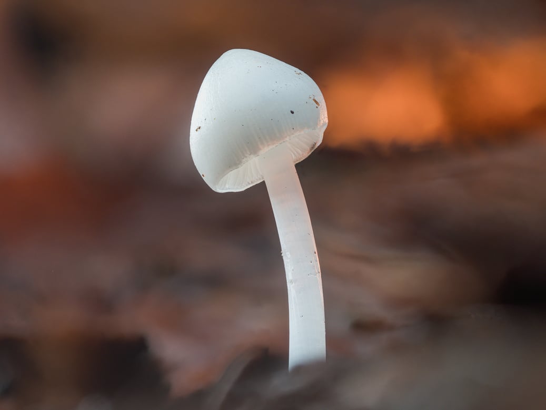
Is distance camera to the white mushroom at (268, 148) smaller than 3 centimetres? no
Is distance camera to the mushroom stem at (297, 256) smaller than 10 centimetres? yes
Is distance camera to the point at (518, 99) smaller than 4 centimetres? no
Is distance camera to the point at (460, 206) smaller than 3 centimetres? no
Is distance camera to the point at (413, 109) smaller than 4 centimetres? no
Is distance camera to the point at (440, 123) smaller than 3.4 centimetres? no
